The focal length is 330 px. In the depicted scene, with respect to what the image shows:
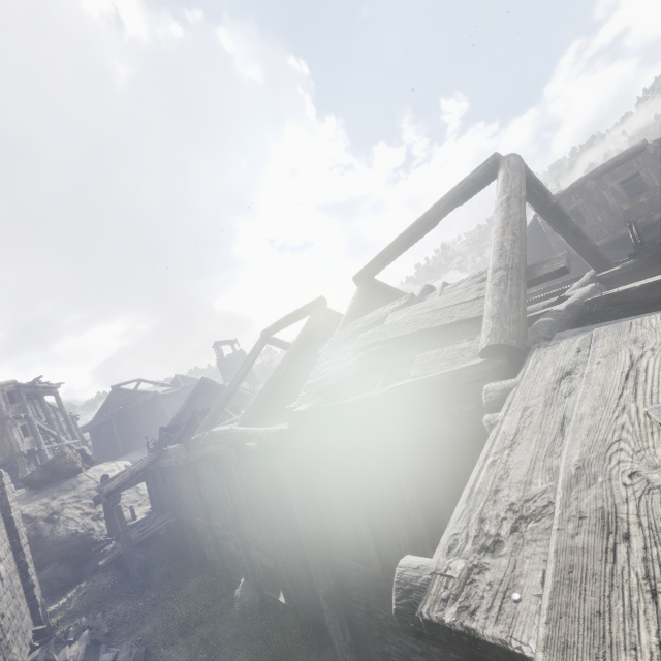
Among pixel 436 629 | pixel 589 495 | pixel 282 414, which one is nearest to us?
pixel 436 629

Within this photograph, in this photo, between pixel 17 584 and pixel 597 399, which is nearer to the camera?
pixel 597 399

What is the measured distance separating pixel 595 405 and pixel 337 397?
13.8 feet

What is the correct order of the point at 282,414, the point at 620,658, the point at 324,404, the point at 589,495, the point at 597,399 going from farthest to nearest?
the point at 282,414
the point at 324,404
the point at 597,399
the point at 589,495
the point at 620,658

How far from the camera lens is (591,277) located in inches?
332

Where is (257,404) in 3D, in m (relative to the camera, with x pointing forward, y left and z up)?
(9.48, 2.09, -2.12)

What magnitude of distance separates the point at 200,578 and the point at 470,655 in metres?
14.4

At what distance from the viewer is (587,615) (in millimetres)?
1119

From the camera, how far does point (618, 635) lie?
103 centimetres

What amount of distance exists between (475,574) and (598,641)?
1.61ft

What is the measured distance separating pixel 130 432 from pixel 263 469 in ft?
127

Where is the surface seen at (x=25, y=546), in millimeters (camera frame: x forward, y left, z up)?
(12977, 11983, -8496)

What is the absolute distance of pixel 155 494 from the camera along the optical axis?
17.0 metres

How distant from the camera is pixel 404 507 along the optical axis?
4859 mm

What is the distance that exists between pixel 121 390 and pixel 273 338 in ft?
112

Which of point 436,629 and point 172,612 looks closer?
point 436,629

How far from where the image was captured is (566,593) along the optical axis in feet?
3.97

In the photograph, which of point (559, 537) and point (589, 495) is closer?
point (559, 537)

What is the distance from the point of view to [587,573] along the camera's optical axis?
1229 millimetres

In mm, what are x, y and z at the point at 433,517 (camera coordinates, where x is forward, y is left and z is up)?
(4520, -1405, -2563)

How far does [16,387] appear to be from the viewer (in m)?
26.4

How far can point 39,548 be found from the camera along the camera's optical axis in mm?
17125

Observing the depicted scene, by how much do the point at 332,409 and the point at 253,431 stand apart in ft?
10.2
